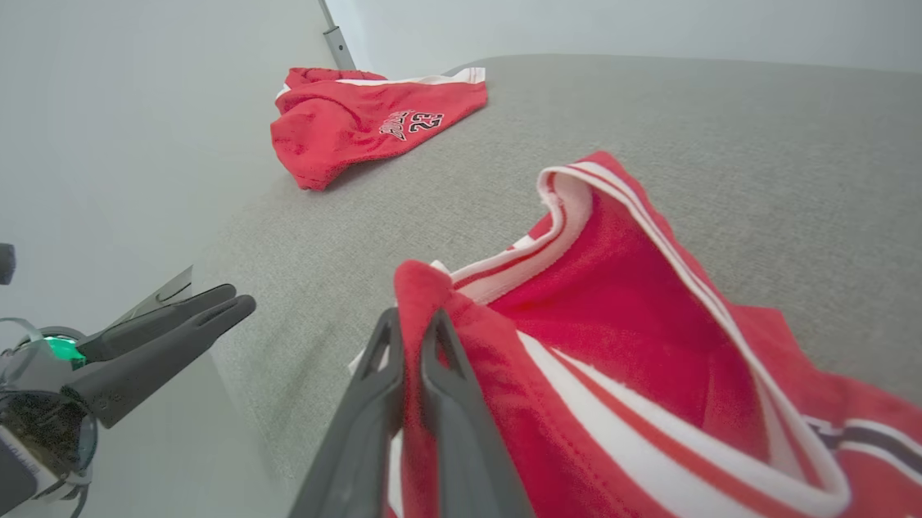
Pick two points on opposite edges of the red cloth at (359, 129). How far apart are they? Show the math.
True span ≈ 15.6 cm
Endpoints: (271, 129), (445, 129)
Apparent span = 445 − 271 = 174 px
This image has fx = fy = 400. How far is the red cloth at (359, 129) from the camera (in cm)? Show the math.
Depth = focal length × true span ÷ apparent span = 400 × 15.6 ÷ 174 = 35.9 cm
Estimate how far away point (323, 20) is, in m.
0.898
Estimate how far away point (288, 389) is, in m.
0.241
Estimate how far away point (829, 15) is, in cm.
35.1
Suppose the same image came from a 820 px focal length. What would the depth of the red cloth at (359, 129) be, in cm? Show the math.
Depth = focal length × true span ÷ apparent span = 820 × 15.6 ÷ 174 = 73.5 cm
